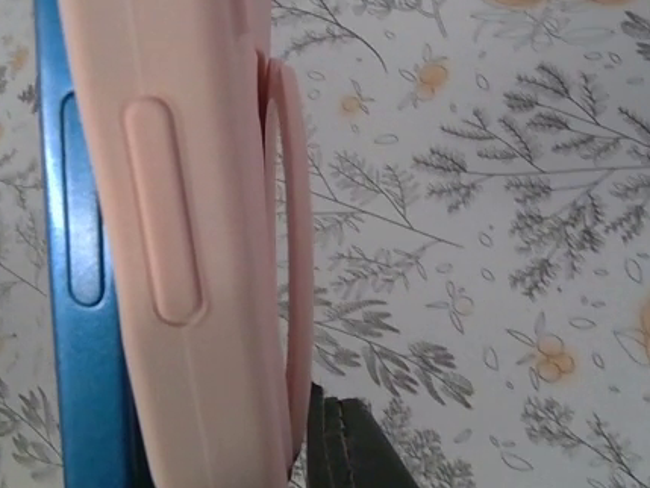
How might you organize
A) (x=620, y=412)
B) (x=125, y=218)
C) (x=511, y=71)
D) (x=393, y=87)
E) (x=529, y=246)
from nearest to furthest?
(x=125, y=218), (x=620, y=412), (x=529, y=246), (x=511, y=71), (x=393, y=87)

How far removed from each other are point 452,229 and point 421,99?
6.8 cm

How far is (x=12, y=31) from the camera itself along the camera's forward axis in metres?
0.450

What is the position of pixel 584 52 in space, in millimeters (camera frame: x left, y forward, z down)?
(-113, 288, -84)

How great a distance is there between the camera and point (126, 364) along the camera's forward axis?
0.188 feet

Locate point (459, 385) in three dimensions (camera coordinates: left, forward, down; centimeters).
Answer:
(-5.3, 26.6, 5.6)

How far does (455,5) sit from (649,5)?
85 mm

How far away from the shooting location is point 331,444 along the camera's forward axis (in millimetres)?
79

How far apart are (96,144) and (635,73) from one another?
0.920 feet

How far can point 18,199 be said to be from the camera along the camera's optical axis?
1.289 feet

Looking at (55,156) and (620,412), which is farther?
(620,412)

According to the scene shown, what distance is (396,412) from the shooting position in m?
0.272

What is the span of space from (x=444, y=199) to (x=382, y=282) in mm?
46

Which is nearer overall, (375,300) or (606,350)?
(606,350)

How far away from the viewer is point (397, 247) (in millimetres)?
293

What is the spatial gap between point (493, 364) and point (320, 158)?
0.415ft

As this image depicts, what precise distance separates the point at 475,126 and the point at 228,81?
264 millimetres

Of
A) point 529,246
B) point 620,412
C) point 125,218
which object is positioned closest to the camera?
point 125,218

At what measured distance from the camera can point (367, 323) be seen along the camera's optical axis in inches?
11.31

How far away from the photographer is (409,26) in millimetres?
326

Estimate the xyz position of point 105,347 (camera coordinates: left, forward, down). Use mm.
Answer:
(19, 57, 9)

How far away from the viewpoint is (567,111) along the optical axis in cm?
28.3

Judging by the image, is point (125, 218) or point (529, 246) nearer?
point (125, 218)
